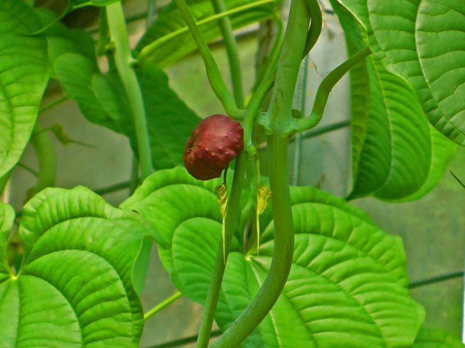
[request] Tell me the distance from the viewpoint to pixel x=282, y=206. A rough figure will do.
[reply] ~54 centimeters
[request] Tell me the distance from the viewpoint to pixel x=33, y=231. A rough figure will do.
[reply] ~71 centimeters
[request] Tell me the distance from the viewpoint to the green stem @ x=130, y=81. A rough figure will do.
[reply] ~83 centimeters
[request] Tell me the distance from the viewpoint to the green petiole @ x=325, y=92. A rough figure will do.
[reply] ~55 centimeters
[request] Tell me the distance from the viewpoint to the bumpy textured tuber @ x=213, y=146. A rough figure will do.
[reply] ~53 centimeters
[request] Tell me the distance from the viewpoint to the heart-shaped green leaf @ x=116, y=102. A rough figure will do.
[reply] ~86 centimeters
